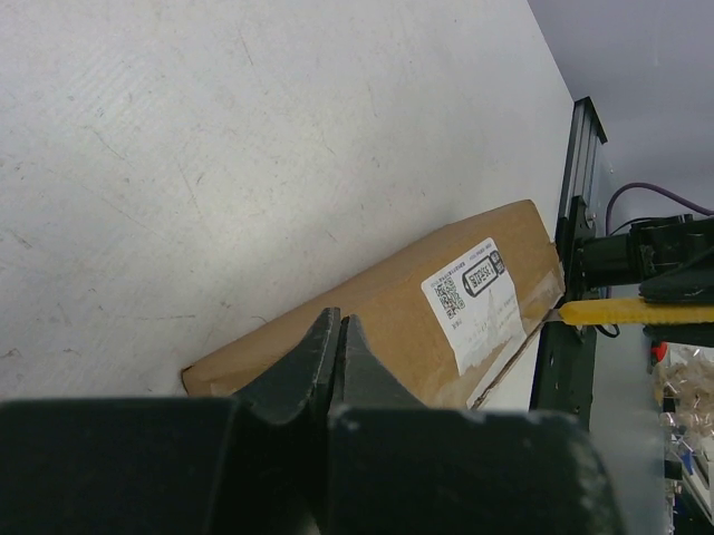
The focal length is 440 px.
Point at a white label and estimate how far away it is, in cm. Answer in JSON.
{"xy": [470, 294], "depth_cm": 21.3}
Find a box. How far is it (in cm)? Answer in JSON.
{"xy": [450, 309], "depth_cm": 20.0}
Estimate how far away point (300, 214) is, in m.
0.244
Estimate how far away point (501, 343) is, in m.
0.225
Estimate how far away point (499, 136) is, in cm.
44.1
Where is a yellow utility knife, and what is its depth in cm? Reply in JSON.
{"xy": [628, 309], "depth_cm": 23.7}
